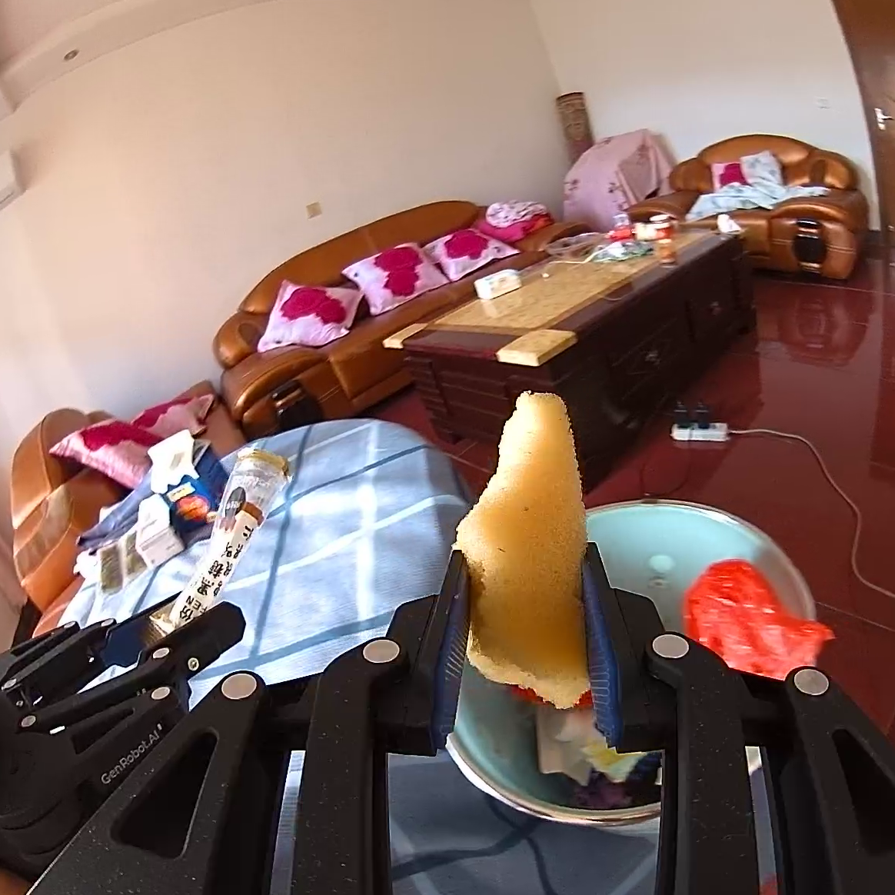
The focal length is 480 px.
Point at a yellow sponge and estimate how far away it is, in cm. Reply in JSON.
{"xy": [522, 540], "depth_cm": 11.6}
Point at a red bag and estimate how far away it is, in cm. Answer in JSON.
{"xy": [736, 616], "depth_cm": 22.1}
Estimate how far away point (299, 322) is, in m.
2.15
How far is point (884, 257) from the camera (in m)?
2.27
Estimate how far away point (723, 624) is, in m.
0.23
